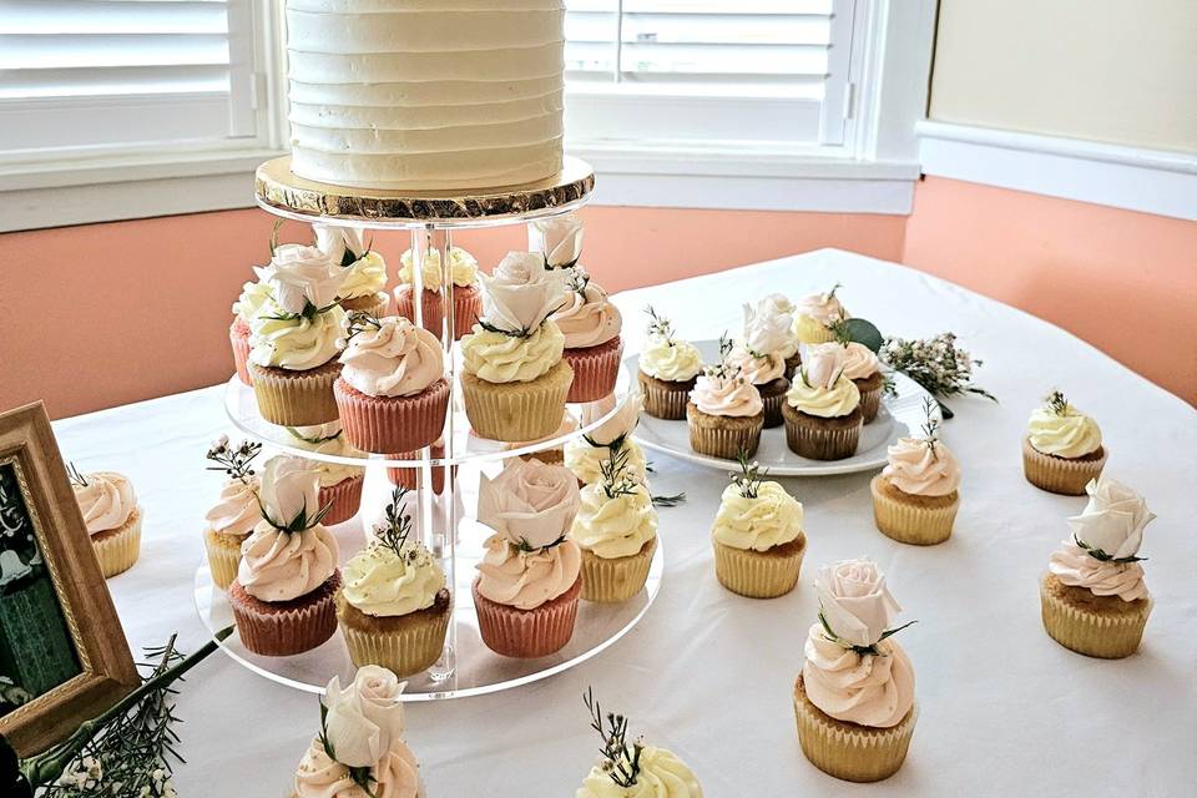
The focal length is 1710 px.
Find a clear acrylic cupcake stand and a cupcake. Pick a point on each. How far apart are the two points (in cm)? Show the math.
Clear acrylic cupcake stand: pixel (456, 456), depth: about 99.9 cm
Cupcake: pixel (854, 677), depth: about 93.1 cm
Offset in the image plane: about 25.2 cm
Depth offset = 99.9 - 93.1 = 6.8 cm
Distance = sqrt(offset in the image plane^2 + depth offset^2) = sqrt(25.2^2 + 6.8^2) = 26.1 cm
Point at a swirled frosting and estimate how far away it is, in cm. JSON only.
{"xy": [858, 681], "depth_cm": 93.1}
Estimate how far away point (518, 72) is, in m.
0.959
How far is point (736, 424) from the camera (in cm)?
128.1
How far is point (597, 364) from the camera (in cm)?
112.1
